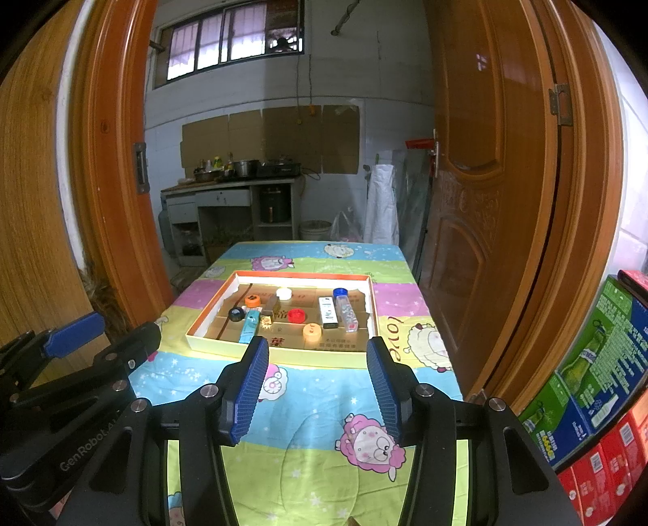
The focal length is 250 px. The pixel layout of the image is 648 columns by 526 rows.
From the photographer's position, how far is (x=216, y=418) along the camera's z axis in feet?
0.23

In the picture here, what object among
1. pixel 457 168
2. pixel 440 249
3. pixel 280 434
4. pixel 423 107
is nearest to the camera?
pixel 280 434

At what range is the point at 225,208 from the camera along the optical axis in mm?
2016

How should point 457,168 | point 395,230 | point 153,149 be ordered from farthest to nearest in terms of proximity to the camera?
point 153,149 → point 395,230 → point 457,168

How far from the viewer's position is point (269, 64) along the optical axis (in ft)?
5.58

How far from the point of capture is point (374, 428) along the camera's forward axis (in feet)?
0.83

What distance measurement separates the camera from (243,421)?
0.256 ft

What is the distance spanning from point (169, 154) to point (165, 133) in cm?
27.4

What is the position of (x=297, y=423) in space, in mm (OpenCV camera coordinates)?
(-26, 175, 261)

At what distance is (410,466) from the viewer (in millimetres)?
201

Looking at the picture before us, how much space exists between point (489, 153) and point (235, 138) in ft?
7.28

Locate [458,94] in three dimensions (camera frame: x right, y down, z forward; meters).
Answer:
(0.535, -0.700, 0.655)

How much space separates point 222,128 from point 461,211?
225.0cm

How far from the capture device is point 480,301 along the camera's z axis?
2.132 feet

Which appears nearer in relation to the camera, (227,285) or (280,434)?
(280,434)

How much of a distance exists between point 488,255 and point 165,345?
827 mm

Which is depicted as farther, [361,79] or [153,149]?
[153,149]

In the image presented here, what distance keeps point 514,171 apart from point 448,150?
1.720 feet

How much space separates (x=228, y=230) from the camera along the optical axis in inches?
82.86

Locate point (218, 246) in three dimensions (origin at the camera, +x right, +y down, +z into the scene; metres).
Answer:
(-0.878, -0.269, 2.042)

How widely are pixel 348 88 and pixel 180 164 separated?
1.85m

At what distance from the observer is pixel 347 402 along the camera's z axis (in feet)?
0.94
